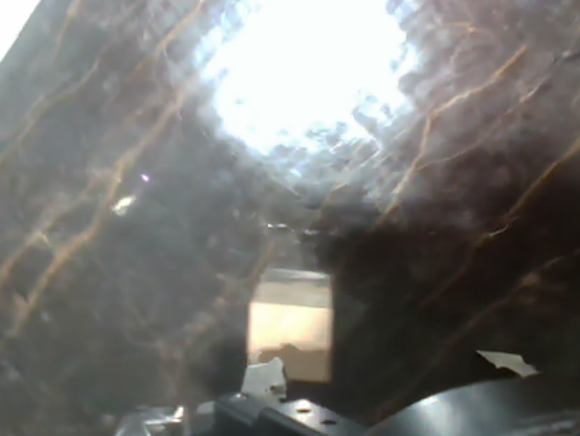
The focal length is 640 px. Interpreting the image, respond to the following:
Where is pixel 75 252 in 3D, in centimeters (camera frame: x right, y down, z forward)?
(-8.9, 1.4, 26.5)

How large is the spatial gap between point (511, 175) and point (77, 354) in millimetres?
192

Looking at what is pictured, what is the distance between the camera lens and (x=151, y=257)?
0.867 feet

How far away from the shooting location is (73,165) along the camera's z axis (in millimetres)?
261

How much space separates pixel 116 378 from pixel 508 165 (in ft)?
0.599

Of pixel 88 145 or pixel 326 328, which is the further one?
pixel 88 145

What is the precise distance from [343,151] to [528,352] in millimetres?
110

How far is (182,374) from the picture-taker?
269 mm

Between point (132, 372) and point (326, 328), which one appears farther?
point (132, 372)

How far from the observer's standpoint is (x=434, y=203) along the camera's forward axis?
25.7 centimetres

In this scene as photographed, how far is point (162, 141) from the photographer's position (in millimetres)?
259

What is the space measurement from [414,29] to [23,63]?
0.156 m

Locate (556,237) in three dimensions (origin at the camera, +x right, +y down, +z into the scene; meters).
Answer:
(0.104, 0.008, 0.257)

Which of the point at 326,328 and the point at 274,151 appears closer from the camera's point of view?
the point at 326,328

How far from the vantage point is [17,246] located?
0.266 m

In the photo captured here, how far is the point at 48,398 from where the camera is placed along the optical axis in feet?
0.894

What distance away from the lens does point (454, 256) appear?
0.851 ft

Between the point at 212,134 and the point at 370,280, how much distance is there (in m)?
0.087

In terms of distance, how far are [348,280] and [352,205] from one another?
0.101 feet

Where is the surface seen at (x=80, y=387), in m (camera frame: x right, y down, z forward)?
(-0.090, 0.072, 0.272)

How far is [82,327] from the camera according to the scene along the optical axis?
26.9cm
